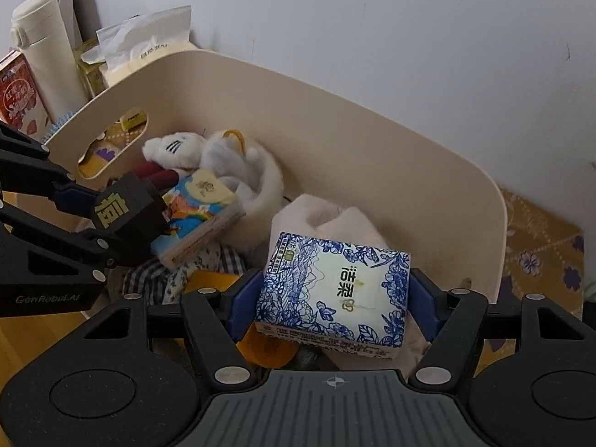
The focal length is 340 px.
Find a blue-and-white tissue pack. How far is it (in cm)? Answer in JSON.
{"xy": [334, 294], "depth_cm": 12.5}
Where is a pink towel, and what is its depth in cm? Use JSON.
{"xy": [332, 217], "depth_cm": 20.4}
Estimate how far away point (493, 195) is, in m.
0.216
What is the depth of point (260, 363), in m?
0.150
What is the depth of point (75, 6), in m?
0.468
